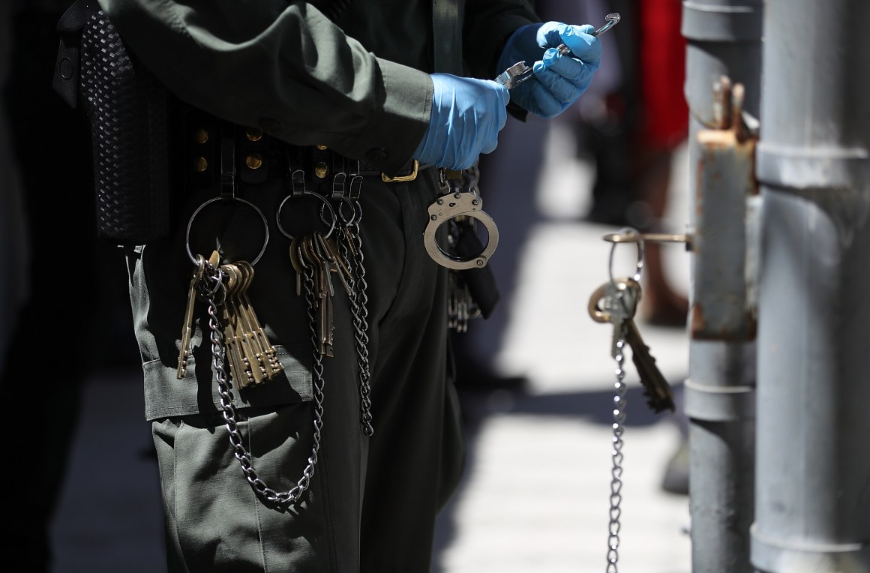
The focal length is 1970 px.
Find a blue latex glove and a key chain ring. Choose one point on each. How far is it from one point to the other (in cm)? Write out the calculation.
Blue latex glove: pixel (552, 65), depth ≈ 201.8 cm
Key chain ring: pixel (226, 199), depth ≈ 188.0 cm
Offset in the image plane ≈ 35.0 cm
Depth offset = 201.8 − 188.0 = 13.8 cm
Straight-line distance = √(offset in the image plane² + depth offset²) = √(35.0² + 13.8²) = 37.6 cm
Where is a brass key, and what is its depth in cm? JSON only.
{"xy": [627, 333], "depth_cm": 194.8}
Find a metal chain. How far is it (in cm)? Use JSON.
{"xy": [228, 389], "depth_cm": 187.0}
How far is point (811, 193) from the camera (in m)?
1.51
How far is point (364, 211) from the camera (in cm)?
194.3
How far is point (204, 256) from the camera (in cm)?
188.9
